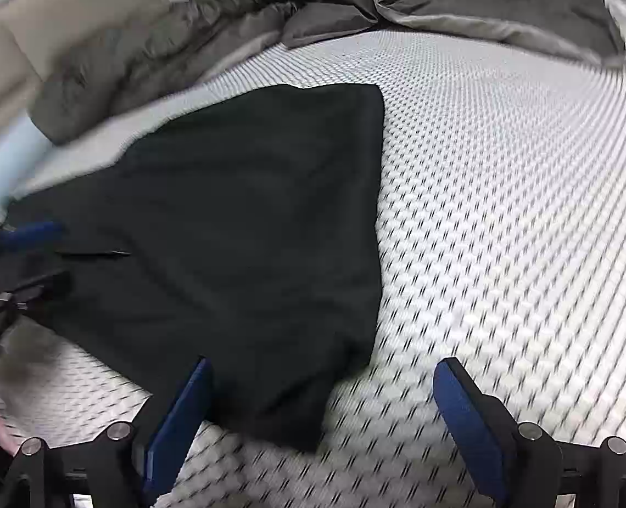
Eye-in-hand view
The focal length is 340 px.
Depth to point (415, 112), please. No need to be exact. About 297 millimetres.
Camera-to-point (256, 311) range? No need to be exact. About 164 millimetres.
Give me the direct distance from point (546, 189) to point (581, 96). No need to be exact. About 237 millimetres.
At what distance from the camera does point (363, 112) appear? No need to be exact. About 270 millimetres.
